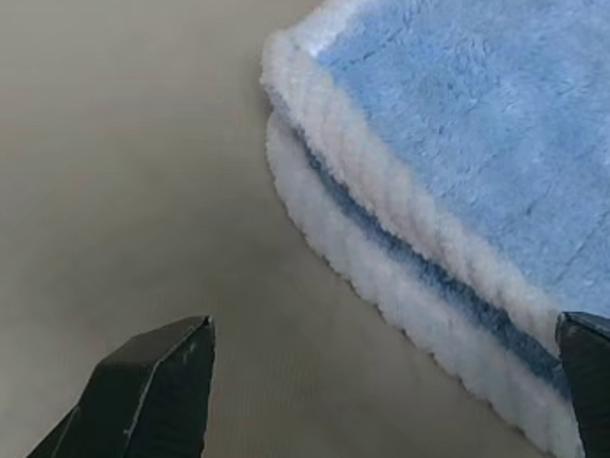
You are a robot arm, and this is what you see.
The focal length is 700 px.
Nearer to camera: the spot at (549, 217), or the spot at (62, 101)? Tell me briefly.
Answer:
The spot at (549, 217) is closer.
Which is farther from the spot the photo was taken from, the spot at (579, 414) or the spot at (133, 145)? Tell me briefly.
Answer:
The more distant is the spot at (133, 145).
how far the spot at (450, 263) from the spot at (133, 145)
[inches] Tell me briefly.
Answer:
They're about 2.8 inches apart.
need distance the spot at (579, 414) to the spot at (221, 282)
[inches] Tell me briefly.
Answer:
Close to 2.6 inches.
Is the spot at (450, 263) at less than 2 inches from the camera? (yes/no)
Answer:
no
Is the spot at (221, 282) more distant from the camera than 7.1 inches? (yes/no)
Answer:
no
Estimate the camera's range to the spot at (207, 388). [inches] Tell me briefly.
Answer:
Estimated at 4.0 inches.
